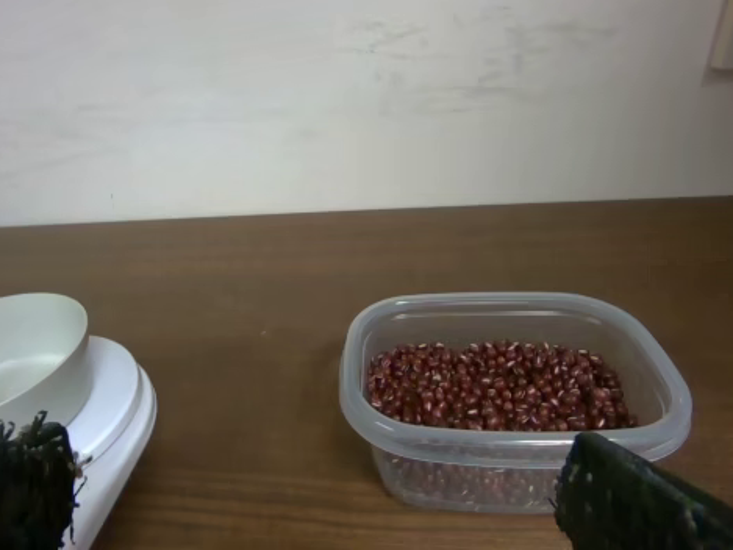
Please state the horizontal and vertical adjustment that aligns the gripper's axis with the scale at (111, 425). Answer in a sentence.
It's 124 millimetres to the left and 133 millimetres down.
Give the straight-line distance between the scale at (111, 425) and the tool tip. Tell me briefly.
roughly 239 millimetres
